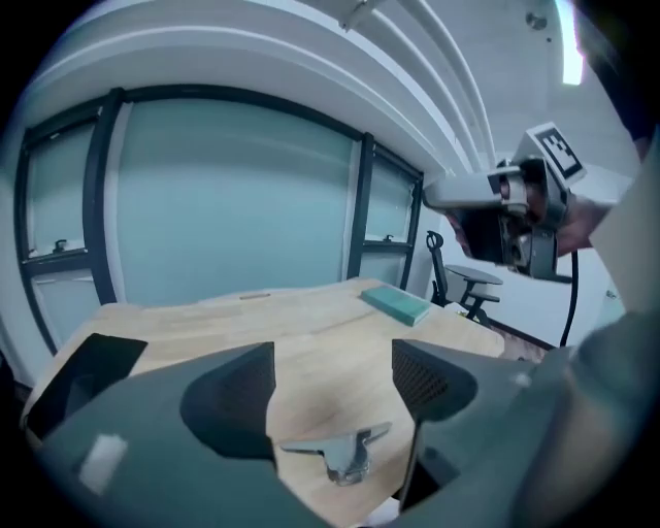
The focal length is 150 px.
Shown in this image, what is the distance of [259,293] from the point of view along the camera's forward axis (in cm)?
60.2

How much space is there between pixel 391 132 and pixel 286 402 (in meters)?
1.471

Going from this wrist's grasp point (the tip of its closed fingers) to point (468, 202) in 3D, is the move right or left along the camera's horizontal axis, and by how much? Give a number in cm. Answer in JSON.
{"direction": "right", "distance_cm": 11.8}

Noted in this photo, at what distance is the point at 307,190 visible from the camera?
3.103ft

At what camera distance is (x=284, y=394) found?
22.7 cm

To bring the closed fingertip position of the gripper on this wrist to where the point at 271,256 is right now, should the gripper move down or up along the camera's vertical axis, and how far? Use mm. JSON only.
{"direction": "up", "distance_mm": 108}

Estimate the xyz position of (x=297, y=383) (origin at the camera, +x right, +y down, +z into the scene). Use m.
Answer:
(-0.067, 0.231, 0.256)

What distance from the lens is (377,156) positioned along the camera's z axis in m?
1.110

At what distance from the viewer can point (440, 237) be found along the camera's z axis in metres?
1.211

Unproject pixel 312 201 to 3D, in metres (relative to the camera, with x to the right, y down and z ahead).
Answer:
(-0.125, -0.424, 0.988)

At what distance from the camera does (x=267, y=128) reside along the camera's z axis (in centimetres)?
69.3

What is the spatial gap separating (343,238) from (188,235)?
40.22 inches

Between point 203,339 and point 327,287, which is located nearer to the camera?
point 203,339

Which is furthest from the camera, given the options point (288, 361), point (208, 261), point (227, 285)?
point (227, 285)

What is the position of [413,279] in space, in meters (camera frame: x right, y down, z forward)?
(0.938, 0.174, 1.668)

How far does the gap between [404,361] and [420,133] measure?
154.1 cm

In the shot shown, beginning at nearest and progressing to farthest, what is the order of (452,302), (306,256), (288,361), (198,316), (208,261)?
(288,361) → (198,316) → (208,261) → (306,256) → (452,302)

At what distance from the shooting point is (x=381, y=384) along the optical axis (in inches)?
10.43

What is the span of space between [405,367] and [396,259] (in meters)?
1.743

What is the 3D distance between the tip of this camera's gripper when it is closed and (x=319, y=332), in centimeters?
33.9

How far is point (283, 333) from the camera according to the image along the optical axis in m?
0.394

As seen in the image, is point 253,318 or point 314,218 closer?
point 253,318

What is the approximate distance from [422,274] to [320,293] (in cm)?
139.4

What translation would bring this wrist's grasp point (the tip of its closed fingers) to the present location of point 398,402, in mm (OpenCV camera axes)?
(117, 206, 111)

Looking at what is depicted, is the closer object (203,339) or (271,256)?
(203,339)

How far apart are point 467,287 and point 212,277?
208.3 centimetres

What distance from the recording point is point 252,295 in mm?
580
